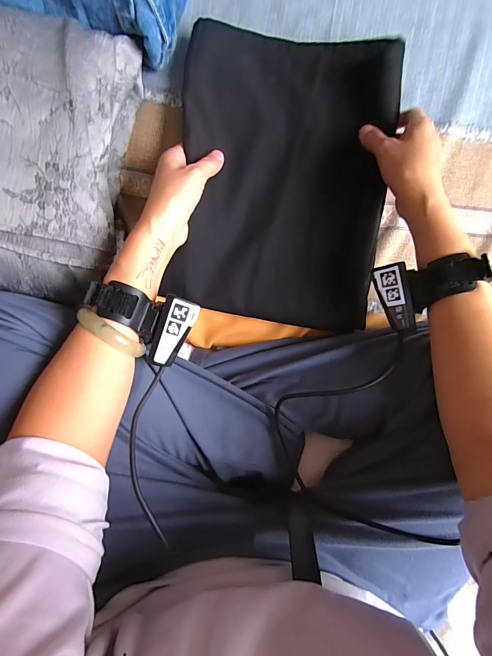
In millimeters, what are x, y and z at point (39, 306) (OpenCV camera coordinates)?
(-200, -21, 330)

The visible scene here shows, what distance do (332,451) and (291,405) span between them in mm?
89

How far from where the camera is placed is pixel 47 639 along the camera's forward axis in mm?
178

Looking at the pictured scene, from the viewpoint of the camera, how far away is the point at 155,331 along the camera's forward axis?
1.056 ft

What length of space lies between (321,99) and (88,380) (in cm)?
38.7

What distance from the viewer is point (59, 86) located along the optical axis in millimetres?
315

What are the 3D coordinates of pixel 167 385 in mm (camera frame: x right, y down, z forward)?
(-85, 62, 366)

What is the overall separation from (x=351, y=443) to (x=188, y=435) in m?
0.203

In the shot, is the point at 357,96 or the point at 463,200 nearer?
the point at 357,96

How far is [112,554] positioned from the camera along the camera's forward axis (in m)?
0.335

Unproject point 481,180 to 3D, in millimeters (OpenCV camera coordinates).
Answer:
(293, -184, 424)

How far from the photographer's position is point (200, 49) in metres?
0.374

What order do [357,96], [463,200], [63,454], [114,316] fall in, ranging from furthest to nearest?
[463,200]
[357,96]
[114,316]
[63,454]

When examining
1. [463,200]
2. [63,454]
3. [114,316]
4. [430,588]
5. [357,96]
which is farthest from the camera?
[463,200]

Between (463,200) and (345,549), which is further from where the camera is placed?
(463,200)

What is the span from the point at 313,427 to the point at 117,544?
0.239m

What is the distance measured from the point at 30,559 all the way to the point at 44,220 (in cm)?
27.4

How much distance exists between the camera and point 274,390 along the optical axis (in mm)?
408

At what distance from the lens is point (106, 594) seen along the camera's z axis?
32.9 centimetres

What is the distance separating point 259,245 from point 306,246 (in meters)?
0.055

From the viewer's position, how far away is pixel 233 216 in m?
0.393

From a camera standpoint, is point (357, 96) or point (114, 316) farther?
point (357, 96)

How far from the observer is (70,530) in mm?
226
